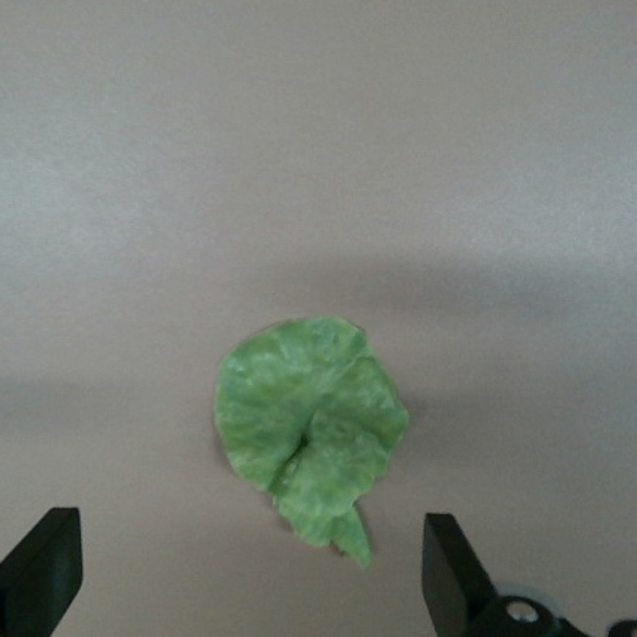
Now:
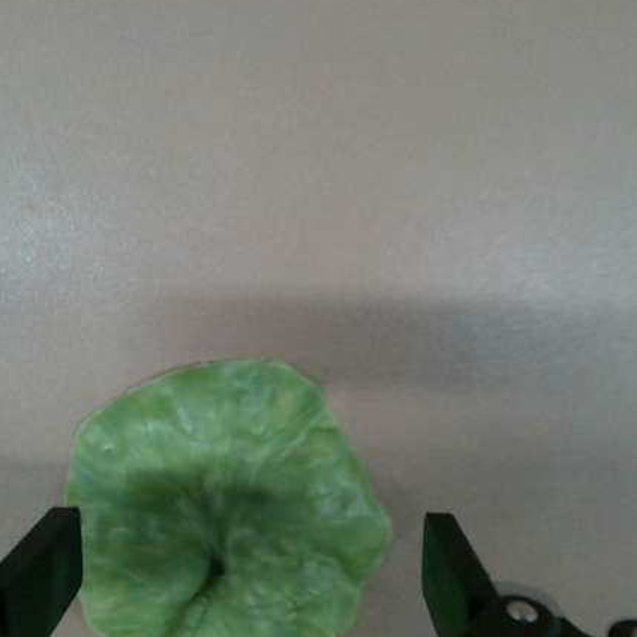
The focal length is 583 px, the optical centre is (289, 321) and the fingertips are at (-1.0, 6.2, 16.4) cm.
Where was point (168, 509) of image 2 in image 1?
[276, 406]
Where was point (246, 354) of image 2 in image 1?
[319, 312]
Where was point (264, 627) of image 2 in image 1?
[334, 470]
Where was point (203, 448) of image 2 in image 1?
[296, 369]
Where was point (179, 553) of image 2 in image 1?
[282, 431]
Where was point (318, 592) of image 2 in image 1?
[364, 453]
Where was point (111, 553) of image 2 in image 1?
[243, 431]
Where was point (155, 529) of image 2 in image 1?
[268, 417]
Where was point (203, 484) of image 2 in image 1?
[296, 390]
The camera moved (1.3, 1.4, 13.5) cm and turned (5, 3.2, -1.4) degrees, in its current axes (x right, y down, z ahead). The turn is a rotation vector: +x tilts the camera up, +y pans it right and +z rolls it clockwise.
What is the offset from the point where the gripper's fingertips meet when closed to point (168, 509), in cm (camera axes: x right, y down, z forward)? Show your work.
Same point in image 1: (276, 406)
Lens distortion: small
Without the rotation = (276, 406) rotated by (-5, -3.2, 1.4) degrees = (240, 458)
Parallax in x = 240 - 168 = 72 px
Pixels from centre = 240 - 289 = -49 px
Depth = (focal length * move right - pixels from centre * move ahead) / parallax = (583 * 1.3 - (-49) * 13.5) / 72 = (757.9 - (-661.5)) / 72 = 1419.4 / 72 = 19.7 cm
Right of the camera = (x - centre x) * depth / focal length = (168 - 289) * 19.7 / 583 = -4.1 cm
Down from the camera = (y - centre y) * depth / focal length = (509 - 321) * 19.7 / 583 = 6.4 cm
From the fingertips = (right, down, depth) - fingertips = (-4.1, 6.4, 19.7) - (-1.0, 6.2, 16.4) = (-3.1, 0.2, 3.3) cm
Between the fingers? no
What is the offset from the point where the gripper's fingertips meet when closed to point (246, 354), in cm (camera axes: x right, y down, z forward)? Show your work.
Same point in image 1: (319, 312)
Lens distortion: small
Without the rotation = (319, 312) rotated by (-5, -3.2, 1.4) degrees = (286, 363)
Parallax in x = 286 - 246 = 40 px
Pixels from centre = 286 - 289 = -3 px
Depth = (focal length * move right - pixels from centre * move ahead) / parallax = (583 * 1.3 - (-3) * 13.5) / 40 = (757.9 - (-40.5)) / 40 = 798.4 / 40 = 20.0 cm
Right of the camera = (x - centre x) * depth / focal length = (246 - 289) * 20.0 / 583 = -1.5 cm
Down from the camera = (y - centre y) * depth / focal length = (354 - 321) * 20.0 / 583 = 1.1 cm
From the fingertips = (right, down, depth) - fingertips = (-1.5, 1.1, 20.0) - (-1.0, 6.2, 16.4) = (-0.5, -5.1, 3.6) cm
Between the fingers? no
